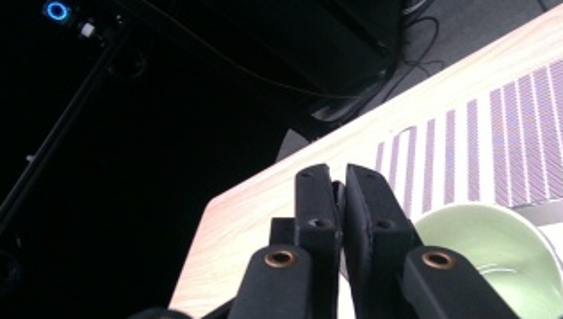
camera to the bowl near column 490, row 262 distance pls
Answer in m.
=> About 0.240m
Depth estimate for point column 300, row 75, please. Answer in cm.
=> About 172.0cm
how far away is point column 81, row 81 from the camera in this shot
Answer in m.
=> About 1.343m
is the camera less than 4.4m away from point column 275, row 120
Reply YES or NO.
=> YES
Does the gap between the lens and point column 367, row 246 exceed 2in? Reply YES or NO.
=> YES
